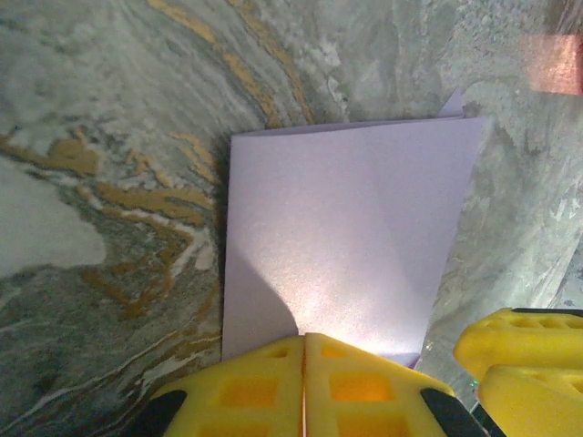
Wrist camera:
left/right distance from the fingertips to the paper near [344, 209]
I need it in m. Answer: right by 0.010 meters
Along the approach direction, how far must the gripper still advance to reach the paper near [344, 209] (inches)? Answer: ~0.3 inches
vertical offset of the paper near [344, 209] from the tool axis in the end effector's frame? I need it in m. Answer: up by 0.037 meters
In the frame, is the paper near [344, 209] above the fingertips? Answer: yes
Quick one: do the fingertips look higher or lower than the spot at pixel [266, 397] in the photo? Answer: higher
